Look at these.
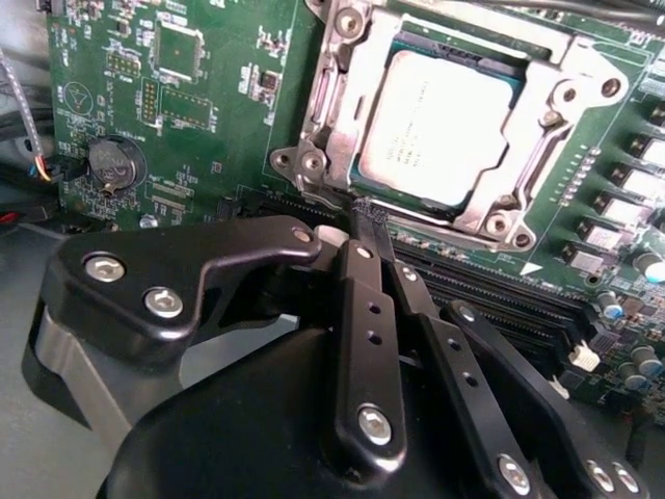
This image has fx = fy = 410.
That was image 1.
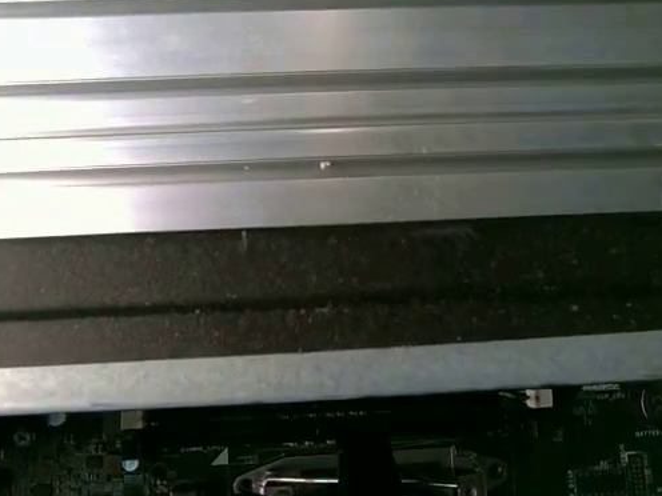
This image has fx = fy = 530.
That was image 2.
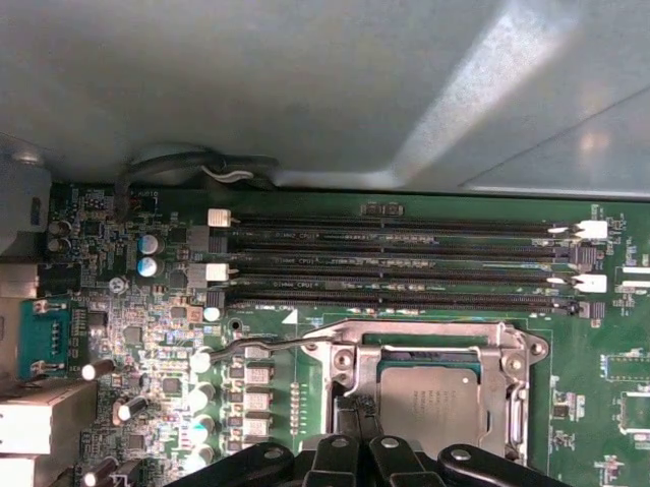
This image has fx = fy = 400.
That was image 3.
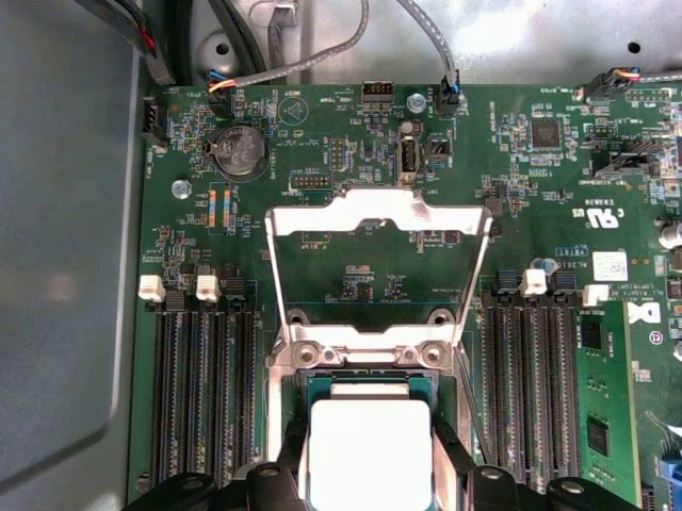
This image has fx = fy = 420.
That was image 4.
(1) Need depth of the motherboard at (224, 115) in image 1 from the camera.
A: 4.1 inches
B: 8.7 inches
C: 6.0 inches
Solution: C
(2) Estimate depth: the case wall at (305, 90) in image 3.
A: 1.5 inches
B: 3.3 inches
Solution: B
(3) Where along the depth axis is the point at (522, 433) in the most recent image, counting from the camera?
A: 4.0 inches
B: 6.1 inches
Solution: B
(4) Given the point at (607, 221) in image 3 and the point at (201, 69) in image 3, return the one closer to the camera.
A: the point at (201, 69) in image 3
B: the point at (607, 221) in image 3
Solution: A
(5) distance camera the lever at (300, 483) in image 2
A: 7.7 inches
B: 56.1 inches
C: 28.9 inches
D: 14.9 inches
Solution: A
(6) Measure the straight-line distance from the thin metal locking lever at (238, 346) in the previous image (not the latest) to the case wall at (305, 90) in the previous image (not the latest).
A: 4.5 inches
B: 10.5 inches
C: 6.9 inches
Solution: A
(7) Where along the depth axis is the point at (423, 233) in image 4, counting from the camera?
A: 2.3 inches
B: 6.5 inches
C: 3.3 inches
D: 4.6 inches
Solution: B
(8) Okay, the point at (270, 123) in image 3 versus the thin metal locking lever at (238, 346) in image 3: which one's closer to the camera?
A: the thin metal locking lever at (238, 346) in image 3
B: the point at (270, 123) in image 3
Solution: B
